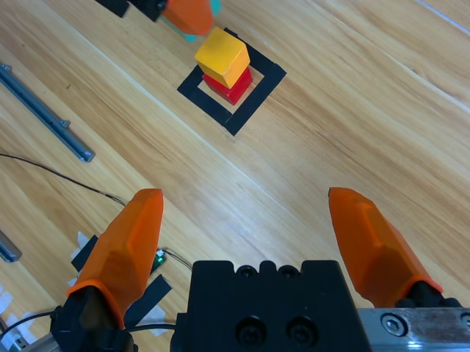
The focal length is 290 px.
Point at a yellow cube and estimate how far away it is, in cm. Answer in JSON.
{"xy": [222, 58], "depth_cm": 29.0}
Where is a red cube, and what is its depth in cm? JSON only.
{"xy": [232, 95], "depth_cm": 34.4}
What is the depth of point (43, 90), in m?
0.421
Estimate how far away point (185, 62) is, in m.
0.382
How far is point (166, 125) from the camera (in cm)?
38.5
